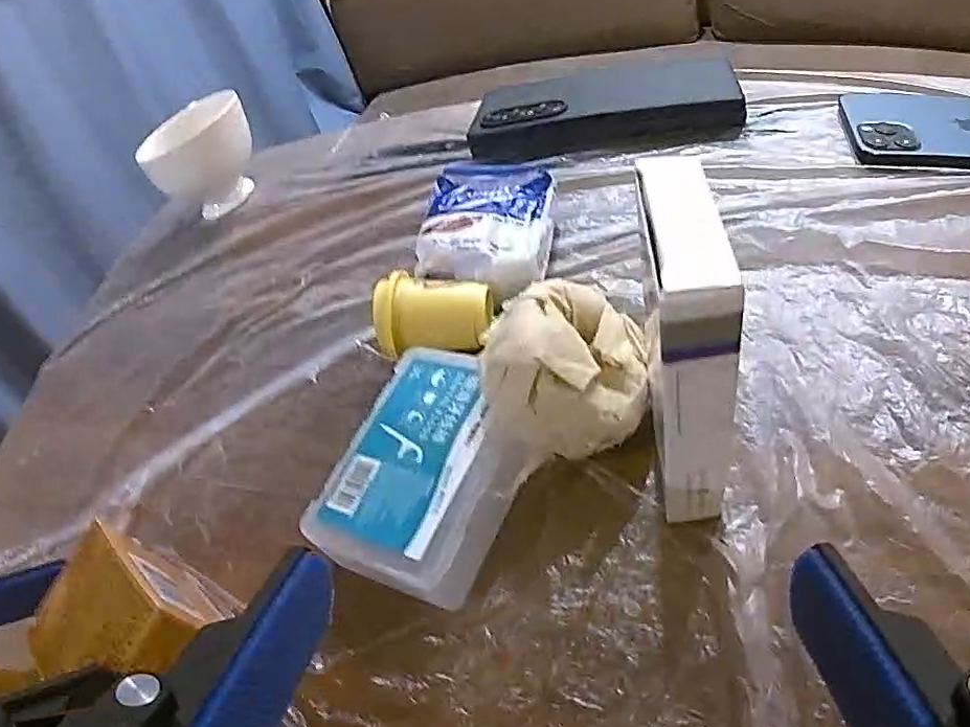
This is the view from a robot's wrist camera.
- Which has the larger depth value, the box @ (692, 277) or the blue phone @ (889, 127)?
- the blue phone
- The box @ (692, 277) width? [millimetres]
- 18 mm
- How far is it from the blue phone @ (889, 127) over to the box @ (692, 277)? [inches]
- 9.6 in
